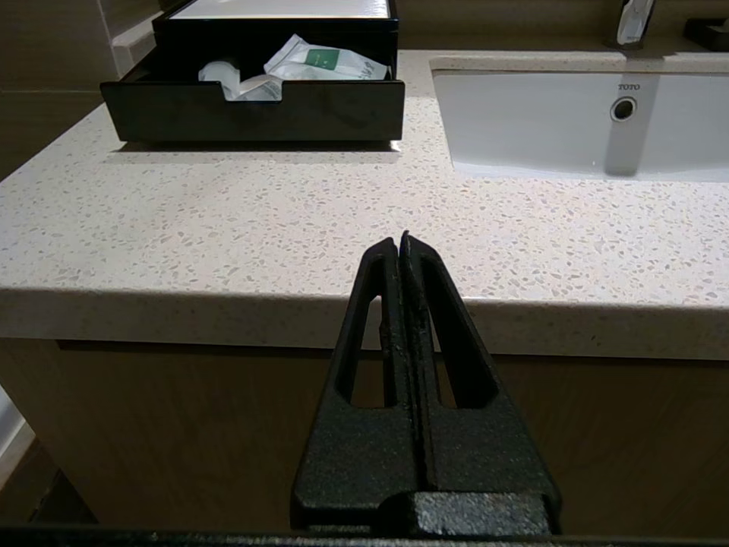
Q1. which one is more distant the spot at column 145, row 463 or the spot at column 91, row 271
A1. The spot at column 145, row 463.

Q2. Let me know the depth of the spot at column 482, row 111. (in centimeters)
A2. 62.5 cm.

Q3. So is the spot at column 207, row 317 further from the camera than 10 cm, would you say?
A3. Yep.

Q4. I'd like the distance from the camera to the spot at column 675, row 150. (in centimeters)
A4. 65.0 cm.

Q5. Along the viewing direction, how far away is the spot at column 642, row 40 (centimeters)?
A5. 64.0 cm.

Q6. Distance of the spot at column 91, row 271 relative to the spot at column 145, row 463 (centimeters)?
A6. 18.7 cm.

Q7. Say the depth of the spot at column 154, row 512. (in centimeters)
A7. 43.0 cm.

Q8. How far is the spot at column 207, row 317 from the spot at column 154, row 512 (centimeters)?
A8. 27.5 cm.

